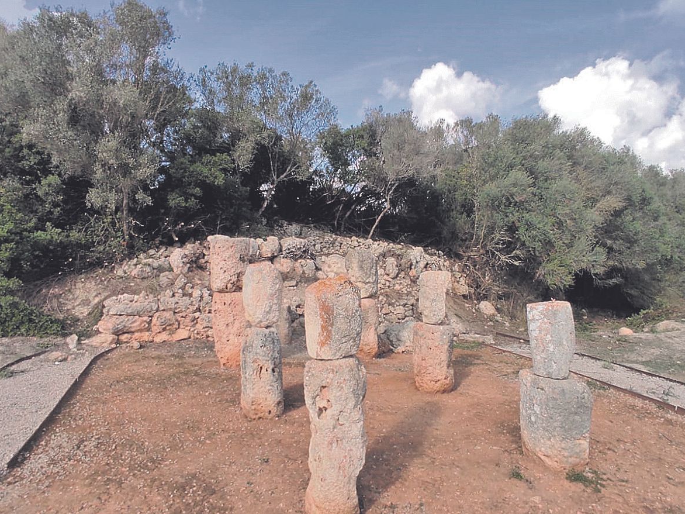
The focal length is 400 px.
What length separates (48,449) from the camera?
5082mm

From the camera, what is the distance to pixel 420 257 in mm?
15531

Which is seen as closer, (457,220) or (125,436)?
(125,436)

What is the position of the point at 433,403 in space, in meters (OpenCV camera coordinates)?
(1.50, 2.38, 6.44)

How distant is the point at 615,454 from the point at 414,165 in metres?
13.0

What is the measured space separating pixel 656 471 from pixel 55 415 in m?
8.02

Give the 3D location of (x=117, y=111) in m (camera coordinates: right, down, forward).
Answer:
(-6.36, -4.11, 11.41)

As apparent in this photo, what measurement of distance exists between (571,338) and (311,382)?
3.05 m

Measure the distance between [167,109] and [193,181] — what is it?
2422mm

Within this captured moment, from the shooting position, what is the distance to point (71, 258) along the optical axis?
11490 millimetres

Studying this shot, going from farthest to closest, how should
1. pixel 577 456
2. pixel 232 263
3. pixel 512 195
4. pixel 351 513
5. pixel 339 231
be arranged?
pixel 339 231 → pixel 512 195 → pixel 232 263 → pixel 577 456 → pixel 351 513

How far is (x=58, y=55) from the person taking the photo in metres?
11.3

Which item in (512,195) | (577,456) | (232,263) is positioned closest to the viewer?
(577,456)

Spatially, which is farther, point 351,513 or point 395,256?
point 395,256

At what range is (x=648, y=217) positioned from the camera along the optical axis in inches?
636

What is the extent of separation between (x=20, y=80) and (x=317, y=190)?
10.8m

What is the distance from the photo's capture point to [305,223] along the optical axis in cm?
1807

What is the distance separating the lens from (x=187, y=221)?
44.4ft

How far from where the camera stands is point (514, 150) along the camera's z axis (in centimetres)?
1559

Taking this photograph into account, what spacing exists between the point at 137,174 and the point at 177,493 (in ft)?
31.2

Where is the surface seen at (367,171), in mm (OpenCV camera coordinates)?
(1101, -3660, 16901)

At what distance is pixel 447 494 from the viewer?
13.1ft

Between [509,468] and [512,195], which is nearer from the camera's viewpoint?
[509,468]
